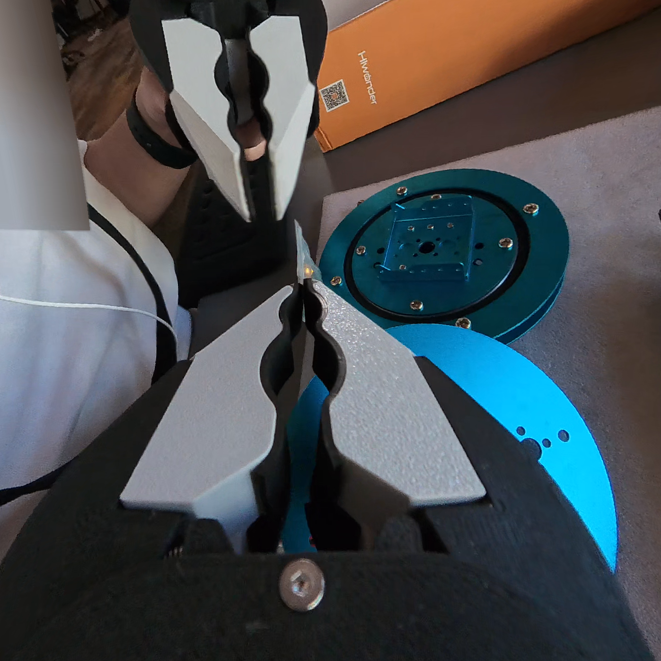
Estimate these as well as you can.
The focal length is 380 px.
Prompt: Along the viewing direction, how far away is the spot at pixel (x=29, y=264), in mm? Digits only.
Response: 212

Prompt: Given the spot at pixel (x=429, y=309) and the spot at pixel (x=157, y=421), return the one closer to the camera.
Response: spot at pixel (x=157, y=421)

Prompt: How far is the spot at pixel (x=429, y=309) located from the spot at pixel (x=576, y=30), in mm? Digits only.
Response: 273

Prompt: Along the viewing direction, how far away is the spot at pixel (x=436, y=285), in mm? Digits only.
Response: 184

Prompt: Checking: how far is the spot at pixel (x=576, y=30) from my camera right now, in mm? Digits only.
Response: 286

